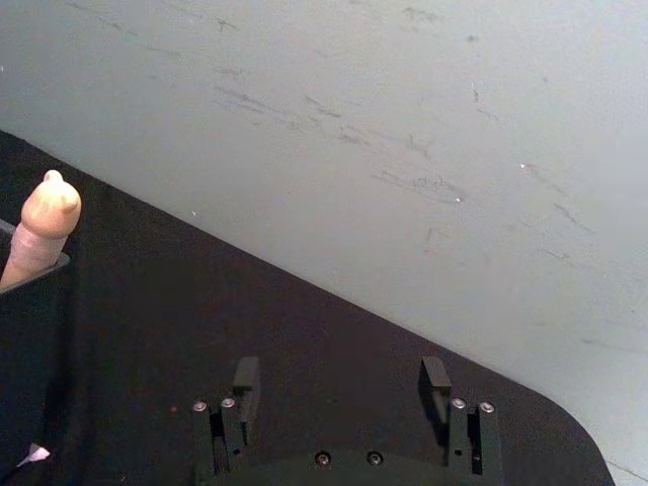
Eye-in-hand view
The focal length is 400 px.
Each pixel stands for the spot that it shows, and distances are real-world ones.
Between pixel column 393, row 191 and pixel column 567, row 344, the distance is 24.0 cm.
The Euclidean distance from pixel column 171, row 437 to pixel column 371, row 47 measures 34.7 cm.
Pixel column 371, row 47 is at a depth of 35.7 cm.
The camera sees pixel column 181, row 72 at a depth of 41.5 cm.
